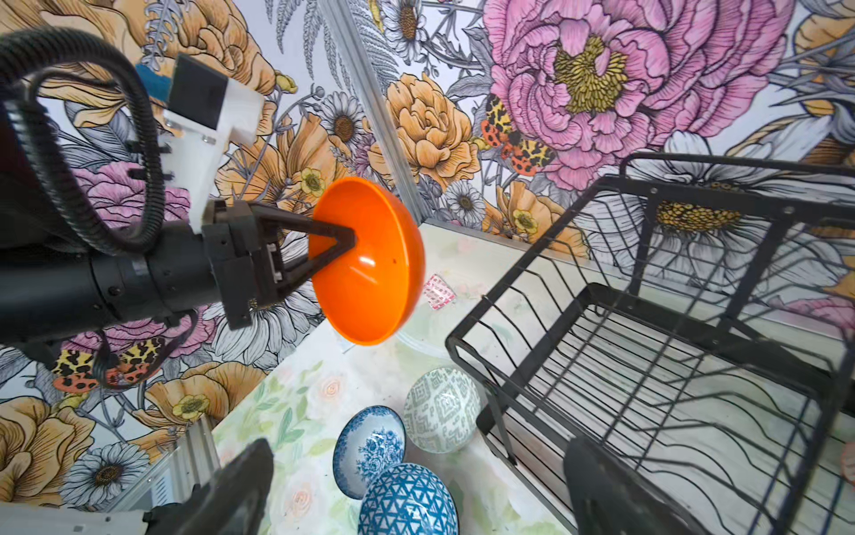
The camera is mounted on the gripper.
1. Which side of the frame should the patterned bowl at (372, 439) be slid toward to align with the gripper?
[a] right [b] left
a
2. With the plain orange bowl at (369, 283) fixed, is moving the gripper to the right what it would take to align them?
[a] Yes [b] No
b
3. To get to the patterned bowl at (372, 439), which way along the depth axis does the plain orange bowl at (369, 283) move, closer to the camera or farther from it?
[a] closer [b] farther
b
4. Judging by the image, which way, down or up, should the plain orange bowl at (369, 283) go to reach the patterned bowl at (372, 439)?
[a] up [b] down
b
